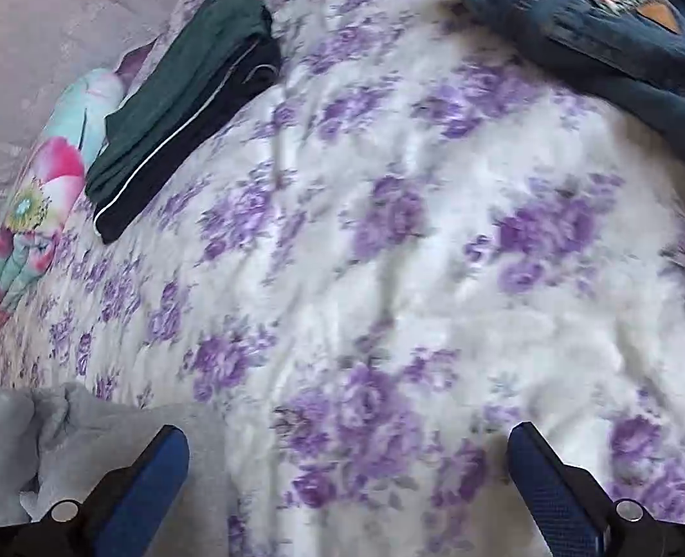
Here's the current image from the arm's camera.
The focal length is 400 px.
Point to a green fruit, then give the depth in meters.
The camera can't see the green fruit from here.

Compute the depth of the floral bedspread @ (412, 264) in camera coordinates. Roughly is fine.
Along the camera's viewing axis, the floral bedspread @ (412, 264) is 0.16 meters out.

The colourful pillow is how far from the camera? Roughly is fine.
As far as I can tell, the colourful pillow is 0.48 meters from the camera.

